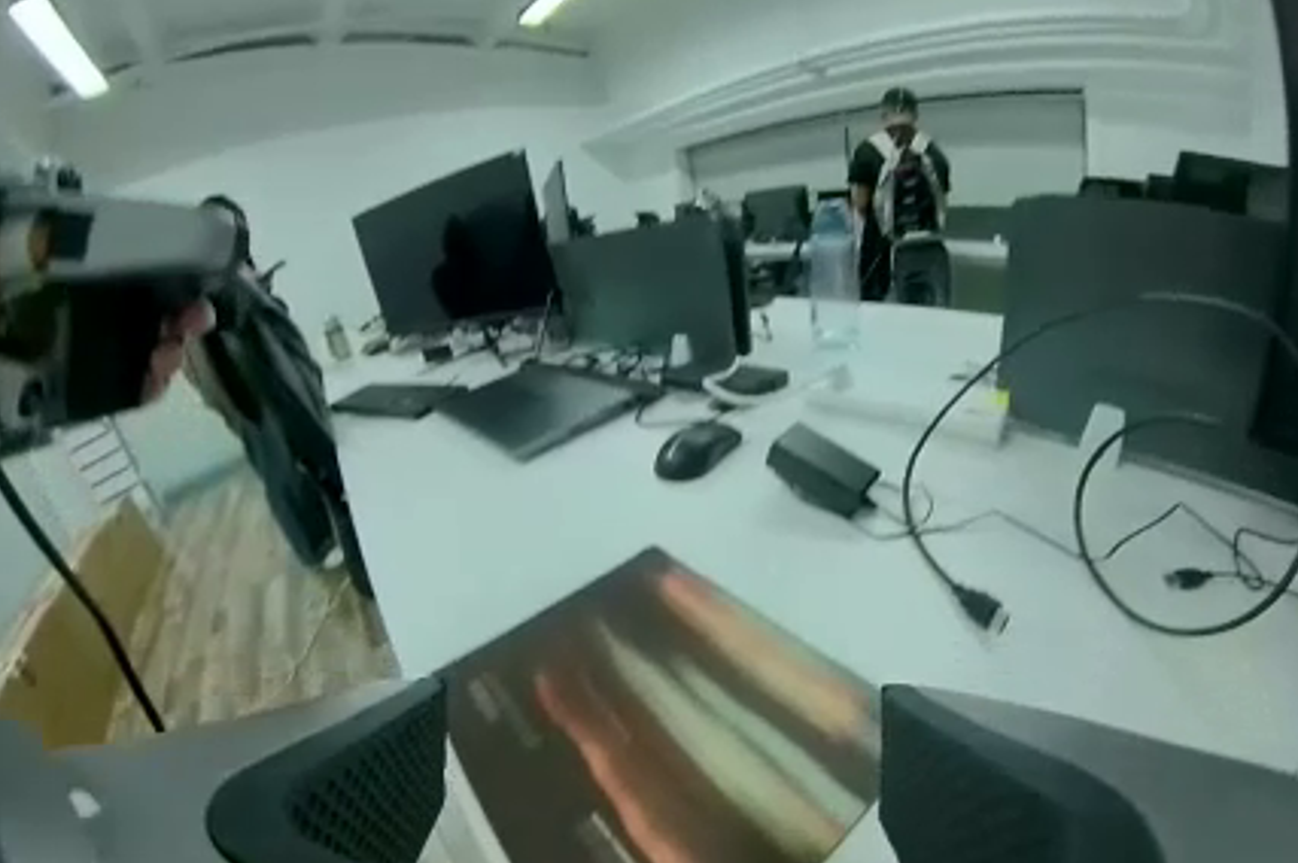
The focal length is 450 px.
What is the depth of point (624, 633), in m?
0.290
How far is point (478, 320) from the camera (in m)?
1.035
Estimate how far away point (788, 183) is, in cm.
351.0
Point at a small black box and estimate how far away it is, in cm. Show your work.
Pixel: (816, 469)
Opposite edges: (776, 444), (866, 500)
Size in pixels = √((866 − 776)² + (500 − 444)²) = 106 px
Actual size ≈ 8.7 cm
Distance from the camera = focal length × actual size / size in pixels = 450 × 8.7 / 106 = 36.9 cm
